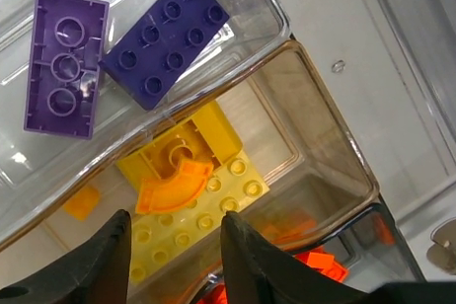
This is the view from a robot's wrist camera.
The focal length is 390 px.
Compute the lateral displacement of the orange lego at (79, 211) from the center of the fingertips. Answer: 5.2 cm to the left.
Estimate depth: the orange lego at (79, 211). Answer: Approx. 20.6 cm.
